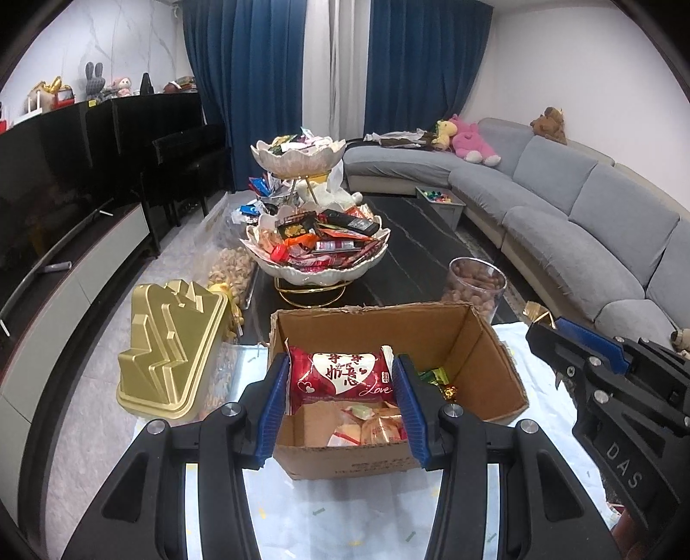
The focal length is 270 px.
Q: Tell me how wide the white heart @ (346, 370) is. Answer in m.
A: 0.02 metres
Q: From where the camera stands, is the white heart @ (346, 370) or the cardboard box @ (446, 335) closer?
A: the white heart
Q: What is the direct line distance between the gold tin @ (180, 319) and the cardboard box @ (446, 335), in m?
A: 0.33 metres
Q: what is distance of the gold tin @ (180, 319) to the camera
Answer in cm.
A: 27 centimetres
